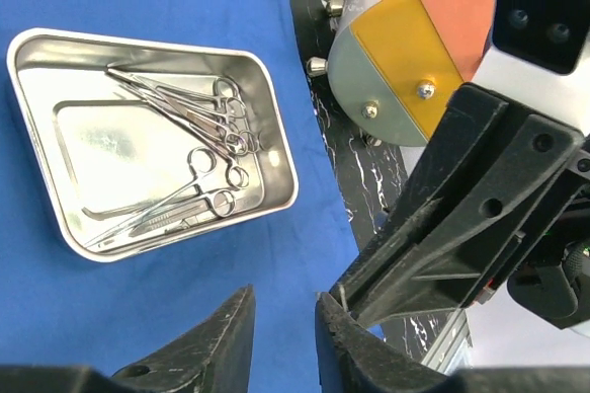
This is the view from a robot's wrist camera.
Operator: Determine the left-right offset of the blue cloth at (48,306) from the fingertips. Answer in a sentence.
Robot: I need to move sideways to line up with the blue cloth at (48,306), and the move is 16.8 cm to the left.
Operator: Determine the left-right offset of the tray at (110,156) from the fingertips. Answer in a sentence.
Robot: I need to move sideways to line up with the tray at (110,156), and the move is 14.4 cm to the left.
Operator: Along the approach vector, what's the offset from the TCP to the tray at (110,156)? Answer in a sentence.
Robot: The along-axis distance from the fingertips to the tray at (110,156) works out to 18.2 cm.
